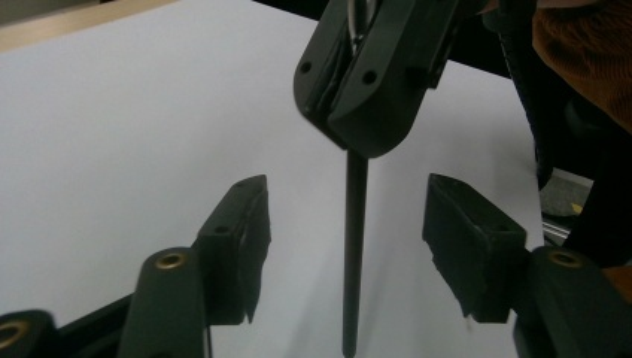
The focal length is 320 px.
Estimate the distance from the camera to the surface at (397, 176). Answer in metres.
0.263

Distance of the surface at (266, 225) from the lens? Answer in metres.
0.095

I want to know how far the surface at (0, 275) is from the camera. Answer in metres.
0.163

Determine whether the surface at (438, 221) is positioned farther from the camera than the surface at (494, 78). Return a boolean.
false

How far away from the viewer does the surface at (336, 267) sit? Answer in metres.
0.195

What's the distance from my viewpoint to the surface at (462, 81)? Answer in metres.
0.409

